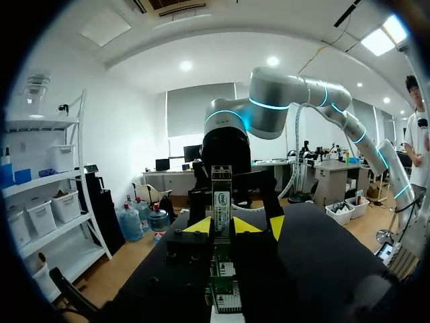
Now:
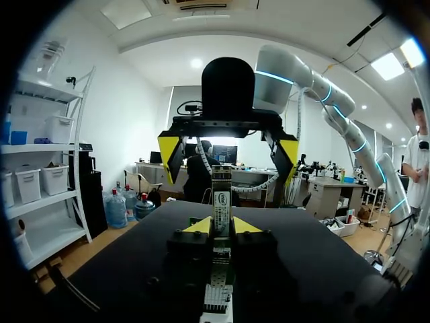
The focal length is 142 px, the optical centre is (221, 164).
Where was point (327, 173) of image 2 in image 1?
[332, 156]
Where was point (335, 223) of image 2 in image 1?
[345, 206]
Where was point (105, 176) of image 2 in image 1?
[114, 192]
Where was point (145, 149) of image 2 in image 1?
[149, 158]
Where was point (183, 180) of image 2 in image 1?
[192, 183]
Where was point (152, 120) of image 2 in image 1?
[151, 129]
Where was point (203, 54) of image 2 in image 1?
[192, 56]
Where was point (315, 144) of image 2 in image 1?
[316, 128]
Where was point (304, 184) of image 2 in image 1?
[310, 171]
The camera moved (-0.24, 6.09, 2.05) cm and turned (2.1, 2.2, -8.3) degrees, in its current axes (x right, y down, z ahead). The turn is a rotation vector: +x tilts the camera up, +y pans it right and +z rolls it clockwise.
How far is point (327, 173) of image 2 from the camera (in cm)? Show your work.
Same point in image 1: (332, 156)
Lens distortion: too large to triangulate
Depth by eye ≈ 234.7 cm
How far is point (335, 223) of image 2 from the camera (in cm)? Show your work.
Same point in image 1: (345, 206)
Lens distortion: too large to triangulate
Depth by eye ≈ 136.5 cm
